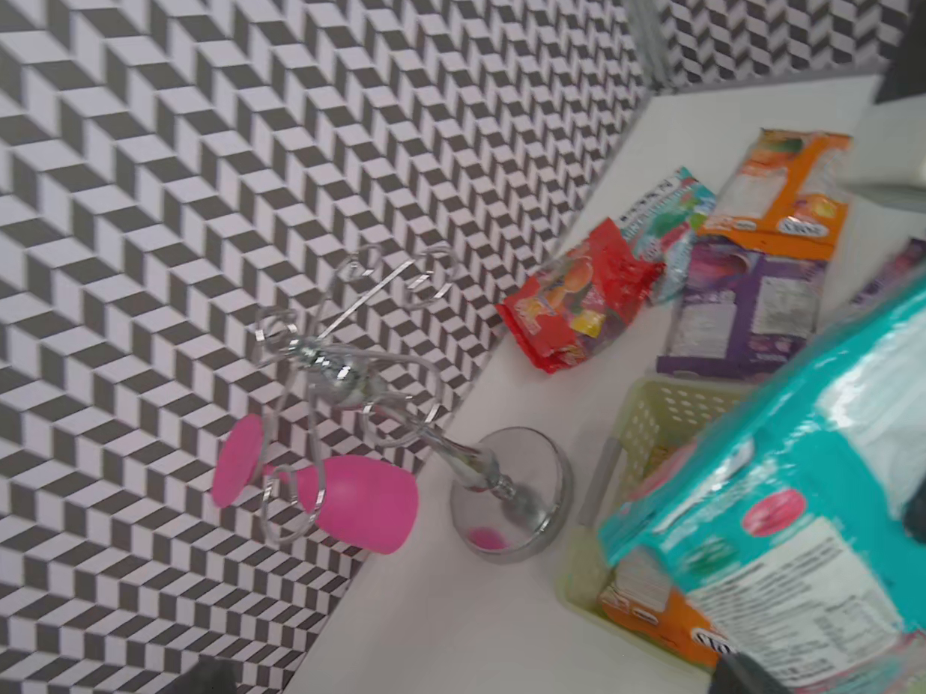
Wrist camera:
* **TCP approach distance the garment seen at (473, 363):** no garment in this image
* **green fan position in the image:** not found
* **L/R of the bag seen at (815, 495) w.r.t. gripper:** right
